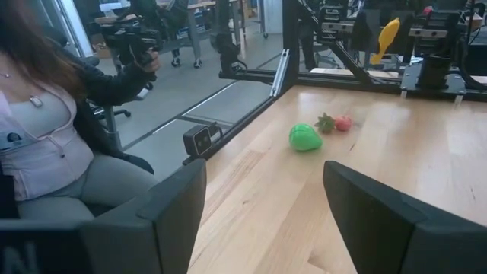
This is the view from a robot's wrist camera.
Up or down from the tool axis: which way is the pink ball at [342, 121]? down
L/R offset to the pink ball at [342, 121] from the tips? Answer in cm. 19.4 right
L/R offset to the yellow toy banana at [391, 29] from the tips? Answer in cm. 17.7 right
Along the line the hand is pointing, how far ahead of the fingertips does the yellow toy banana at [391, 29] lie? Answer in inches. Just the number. 9.5
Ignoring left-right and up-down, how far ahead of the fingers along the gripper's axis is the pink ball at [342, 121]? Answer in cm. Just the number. 38.6
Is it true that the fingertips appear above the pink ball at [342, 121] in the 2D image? no
